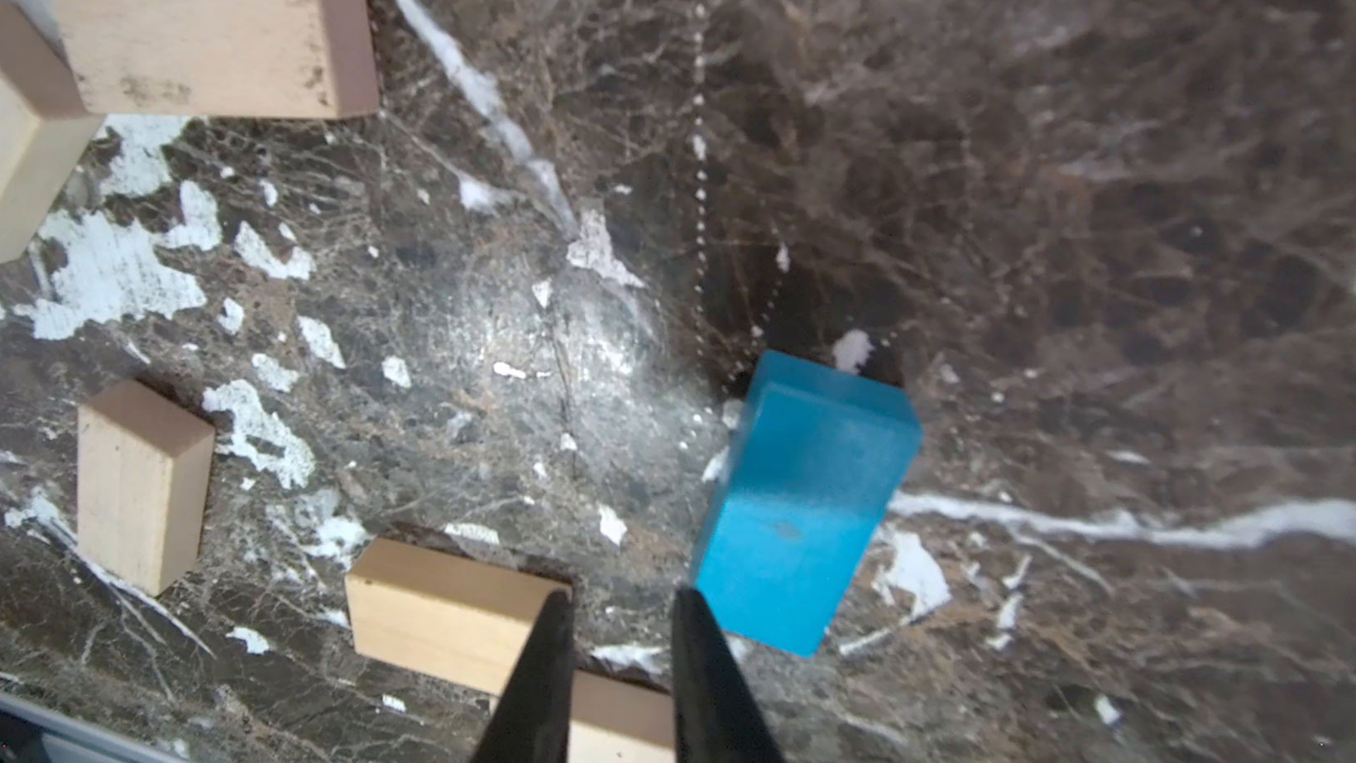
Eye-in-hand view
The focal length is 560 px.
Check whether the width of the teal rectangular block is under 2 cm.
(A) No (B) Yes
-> A
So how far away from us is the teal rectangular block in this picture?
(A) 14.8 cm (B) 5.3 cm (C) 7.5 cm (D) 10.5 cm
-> D
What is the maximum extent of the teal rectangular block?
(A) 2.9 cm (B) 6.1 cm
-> B
